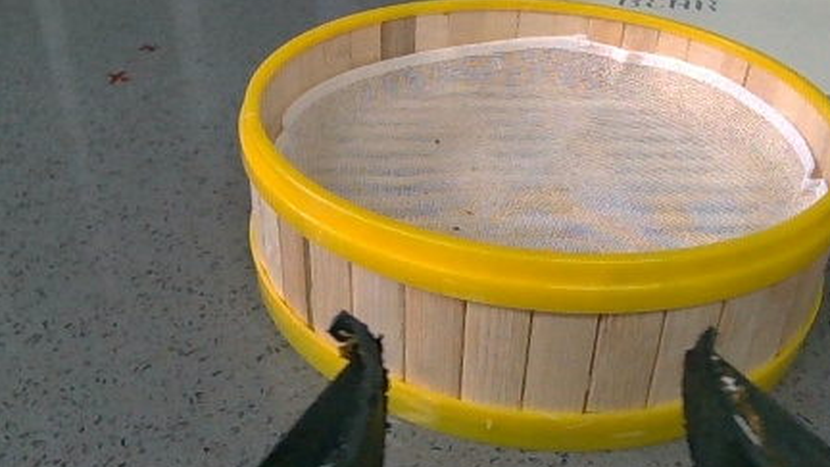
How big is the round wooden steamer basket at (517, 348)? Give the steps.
Real size ~ 17.0 cm
Edge pixels: (252, 188), (824, 260)
Size in pixels = sqrt((824 - 252)**2 + (260 - 188)**2) = 577 px
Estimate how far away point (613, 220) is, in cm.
27.9
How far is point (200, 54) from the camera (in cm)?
47.2
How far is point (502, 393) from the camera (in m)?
0.212
